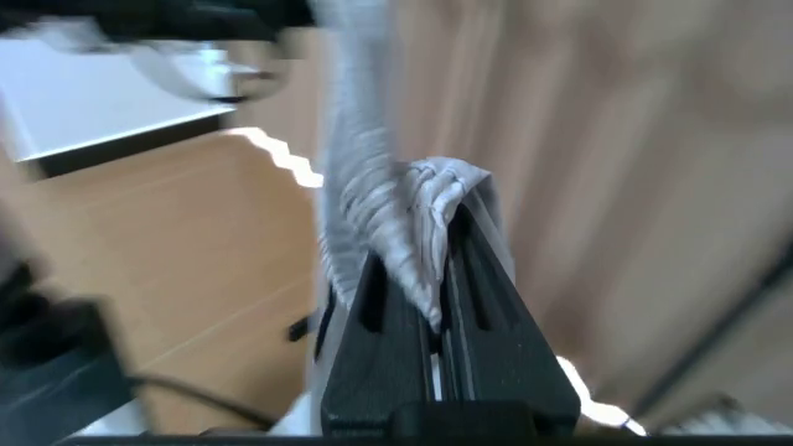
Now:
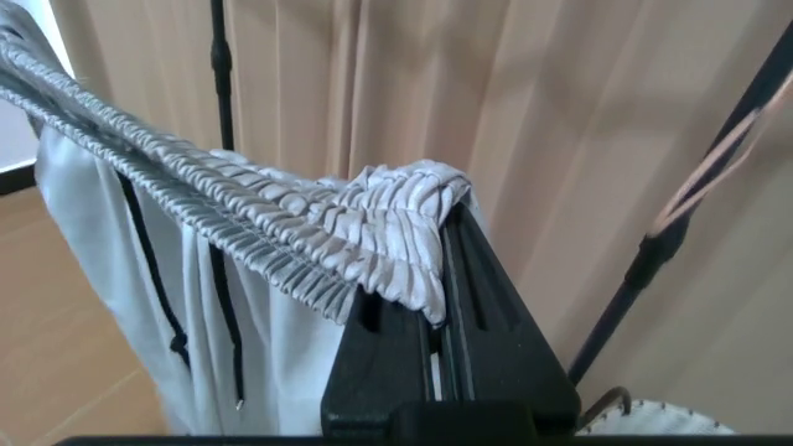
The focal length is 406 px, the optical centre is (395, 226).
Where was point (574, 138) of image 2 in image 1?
[709, 134]
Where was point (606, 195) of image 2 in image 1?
[739, 197]
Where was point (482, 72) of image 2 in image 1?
[612, 61]
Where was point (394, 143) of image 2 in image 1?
[510, 129]
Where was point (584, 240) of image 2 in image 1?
[705, 244]
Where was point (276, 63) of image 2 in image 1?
[402, 46]
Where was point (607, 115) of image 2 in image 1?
[754, 111]
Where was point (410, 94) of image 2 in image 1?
[532, 81]
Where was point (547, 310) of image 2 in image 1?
[650, 313]
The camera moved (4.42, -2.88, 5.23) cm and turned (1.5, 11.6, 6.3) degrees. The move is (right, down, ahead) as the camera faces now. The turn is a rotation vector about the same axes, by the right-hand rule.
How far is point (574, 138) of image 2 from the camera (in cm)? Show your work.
Match in image 1: (709, 134)
Lens distortion: small
Corrected for the turn = (709, 134) rotated by (-1.5, -11.6, -6.3) degrees = (583, 130)
Parallax in x = 583 - 574 = 9 px, too small to triangulate
Estimated depth ≈ 71.8 cm
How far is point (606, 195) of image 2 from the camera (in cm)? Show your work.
Match in image 1: (739, 197)
Lens distortion: small
Corrected for the turn = (739, 197) rotated by (-1.5, -11.6, -6.3) degrees = (613, 182)
Parallax in y = 182 - 195 = -13 px
Pixels from centre = 182 - 226 = -44 px
Depth = (focal length * move down - pixels from centre * move ahead) / parallax = (406 * (-2.88) - (-44) * 5.23) / (-13) = (-1169.28 - (-230.12)) / (-13) = -939.16 / (-13) = 72.2 cm
